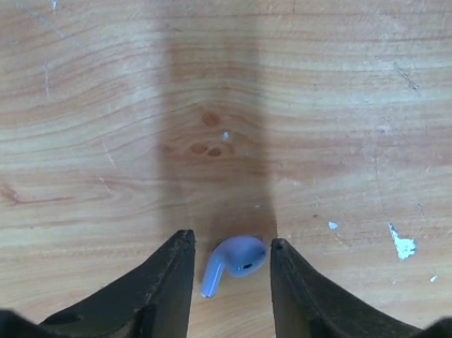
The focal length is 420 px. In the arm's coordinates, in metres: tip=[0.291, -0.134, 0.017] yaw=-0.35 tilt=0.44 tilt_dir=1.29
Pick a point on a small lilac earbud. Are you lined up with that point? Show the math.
Small lilac earbud: pixel (242, 253)
Going straight down, the gripper lands at: (229, 235)
Error right in the picture ≈ 0.005 m
Error up in the picture ≈ -0.006 m
Picture right, in the arm's axes = (cos(yaw), sin(yaw)) = (cos(-0.35), sin(-0.35)) = (0.939, -0.343)
Picture up, in the arm's axes = (-sin(yaw), cos(yaw)) = (0.343, 0.939)
Move = error right × picture right + error up × picture up = 0.005 × (0.939, -0.343) + (-0.006) × (0.343, 0.939) = (0.003, -0.007) m
New position = tip + move = (0.291, -0.134) + (0.003, -0.007) = (0.294, -0.141) m
Length of the move = √(0.003² + (-0.007)²) = 0.008 m
Lined up (within 0.02 m)? 0.008 < 0.02, so yes
